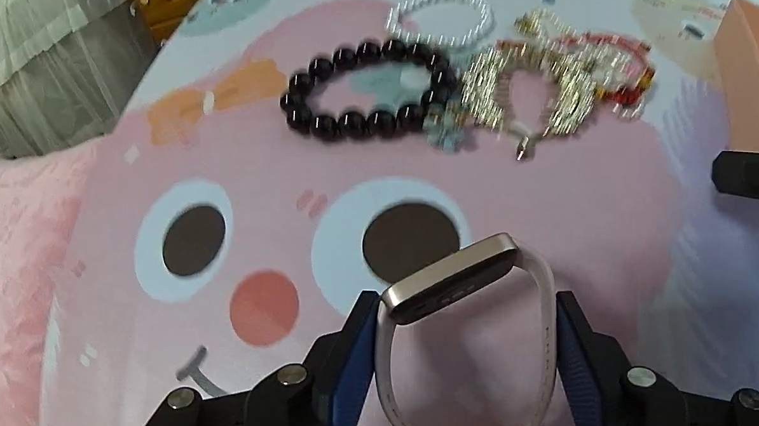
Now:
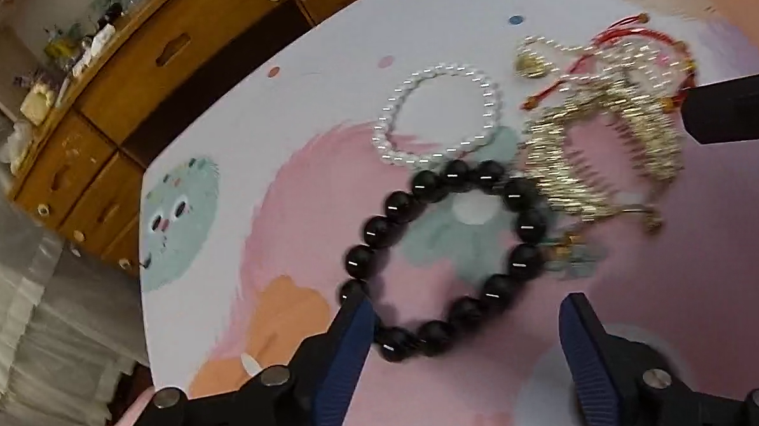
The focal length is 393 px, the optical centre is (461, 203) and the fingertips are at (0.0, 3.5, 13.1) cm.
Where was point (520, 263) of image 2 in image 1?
[407, 115]
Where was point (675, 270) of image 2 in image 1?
[517, 188]
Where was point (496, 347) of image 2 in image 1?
[358, 158]
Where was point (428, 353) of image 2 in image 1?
[317, 138]
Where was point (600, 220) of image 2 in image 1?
[486, 127]
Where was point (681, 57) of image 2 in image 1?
[644, 77]
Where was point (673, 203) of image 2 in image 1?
[552, 150]
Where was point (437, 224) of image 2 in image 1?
[384, 75]
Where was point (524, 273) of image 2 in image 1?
[408, 123]
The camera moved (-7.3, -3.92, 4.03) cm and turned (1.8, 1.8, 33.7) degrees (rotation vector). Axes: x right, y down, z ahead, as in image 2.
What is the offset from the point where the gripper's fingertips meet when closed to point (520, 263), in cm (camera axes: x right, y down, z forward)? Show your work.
Match in image 1: (407, 115)
Lens distortion: small
With the camera's turn undone = (407, 115) rotated by (-1.8, -1.8, -33.7) degrees = (359, 175)
Parallax in x = 359 - 520 = -161 px
Pixels from centre = 359 - 461 = -102 px
Depth = (focal length · move right - pixels from centre · move ahead) / parallax = (393 · (-7.3) - (-102) · 4.03) / (-161) = (-2868.9 - (-411.06)) / (-161) = -2457.84 / (-161) = 15.3 cm
Right of the camera = (x - centre x) · depth / focal length = (520 - 461) · 15.3 / 393 = 2.3 cm
Down from the camera = (y - centre y) · depth / focal length = (263 - 203) · 15.3 / 393 = 2.3 cm
Offset = (right, down, depth) - fingertips = (2.3, 2.3, 15.3) - (0.0, 3.5, 13.1) = (2.3, -1.2, 2.2) cm
Between the fingers? no
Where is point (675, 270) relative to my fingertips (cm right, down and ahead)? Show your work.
Match in image 1: (517, 188)
Lens distortion: too large to triangulate
Depth by eye ≈ 13.9 cm
Right of the camera ≈ 8.6 cm
Down from the camera ≈ 2.7 cm
Offset = (right, down, depth) - fingertips = (8.6, 2.7, 13.9) - (0.0, 3.5, 13.1) = (8.6, -0.8, 0.8) cm
Between the fingers? no
